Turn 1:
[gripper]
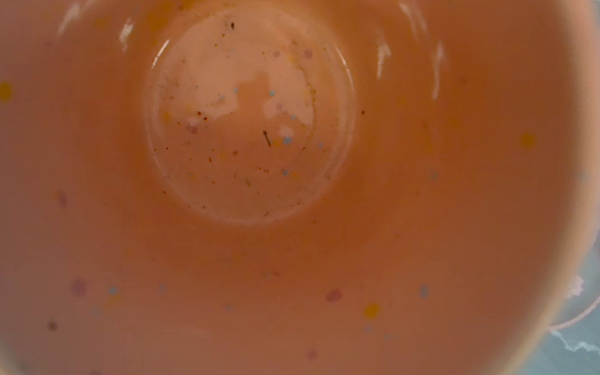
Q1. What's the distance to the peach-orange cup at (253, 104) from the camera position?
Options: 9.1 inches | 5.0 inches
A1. 5.0 inches

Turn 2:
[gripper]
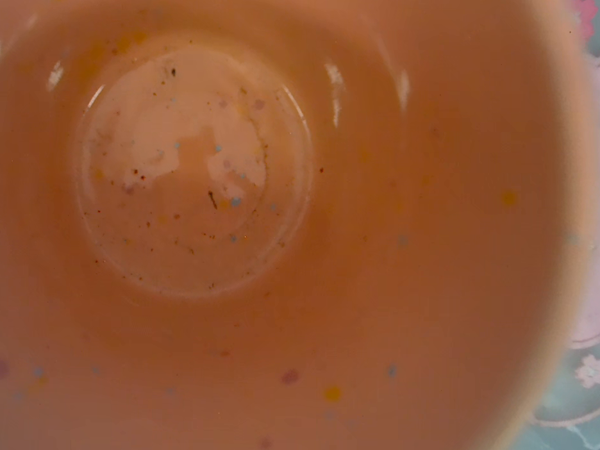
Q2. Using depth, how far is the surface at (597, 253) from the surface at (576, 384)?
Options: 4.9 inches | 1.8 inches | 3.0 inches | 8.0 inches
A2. 1.8 inches

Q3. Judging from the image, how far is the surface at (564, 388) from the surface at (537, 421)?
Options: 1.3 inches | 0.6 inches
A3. 0.6 inches

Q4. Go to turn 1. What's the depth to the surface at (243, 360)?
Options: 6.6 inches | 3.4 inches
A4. 3.4 inches

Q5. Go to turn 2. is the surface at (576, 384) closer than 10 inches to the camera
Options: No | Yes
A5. Yes

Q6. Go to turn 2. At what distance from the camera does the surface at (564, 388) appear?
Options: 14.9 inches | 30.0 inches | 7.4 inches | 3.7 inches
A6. 7.4 inches

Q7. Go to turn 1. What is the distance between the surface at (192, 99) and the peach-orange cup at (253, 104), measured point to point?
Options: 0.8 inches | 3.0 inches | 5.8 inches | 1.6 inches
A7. 0.8 inches

